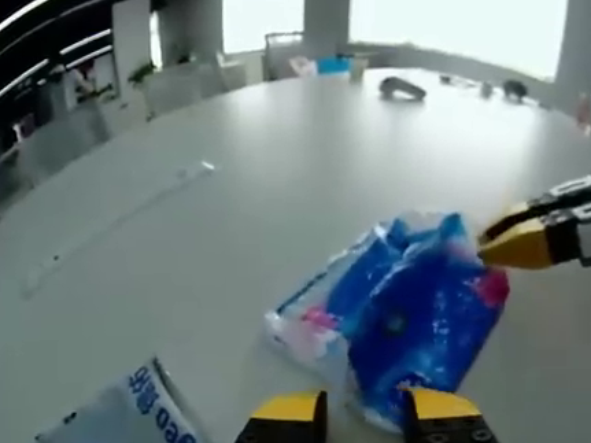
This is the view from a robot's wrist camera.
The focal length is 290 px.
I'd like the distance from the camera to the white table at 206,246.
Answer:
239 millimeters
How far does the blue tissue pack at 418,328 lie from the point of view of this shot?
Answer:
139 millimeters
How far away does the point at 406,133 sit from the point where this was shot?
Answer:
429 millimeters
